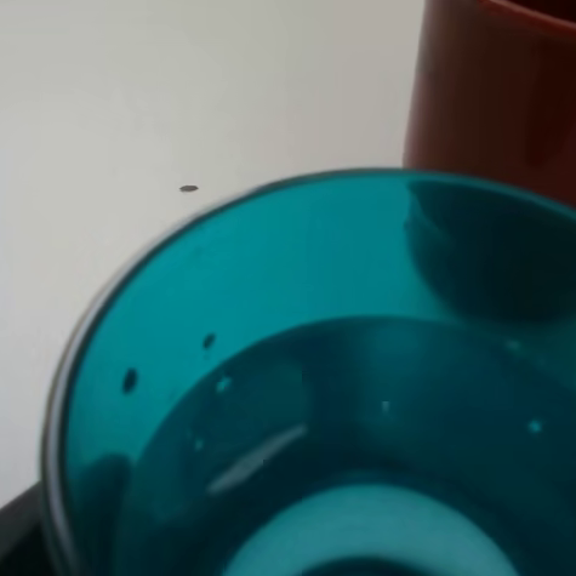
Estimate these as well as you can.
Give me the in-plane correction for aiming the gripper at the red cup at (571,97). (Unit: cm) No need to be exact. Count right and up as positive. Answer: [4, 5]
